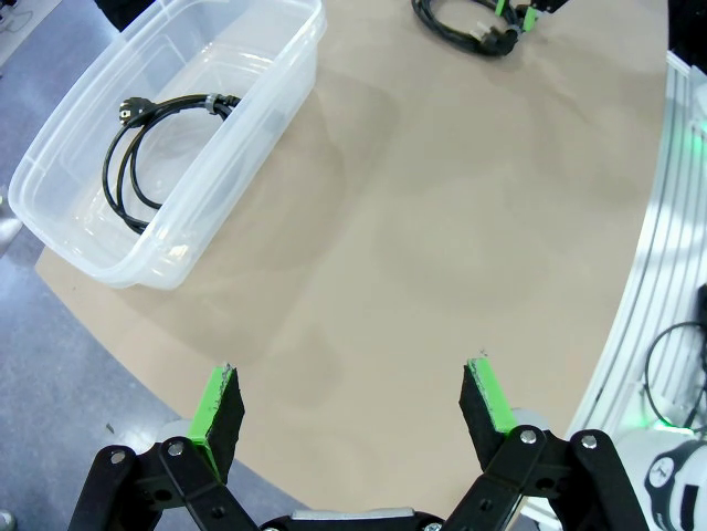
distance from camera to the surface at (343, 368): 346 mm
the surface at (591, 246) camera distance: 373 mm
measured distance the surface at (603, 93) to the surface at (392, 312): 419 mm
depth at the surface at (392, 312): 359 mm
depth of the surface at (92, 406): 1196 mm
